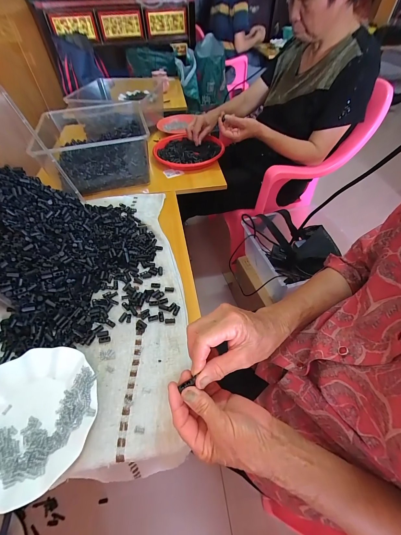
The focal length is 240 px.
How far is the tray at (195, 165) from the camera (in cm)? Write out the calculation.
Opposite edges: (152, 149), (223, 153)
Physical size ~ 24.6 cm
Size in pixels = sqrt((223 - 152)**2 + (153 - 149)**2) = 71 px
Depth = focal length * physical size / size in pixels = 240 * 24.6 / 71 = 83.2 cm
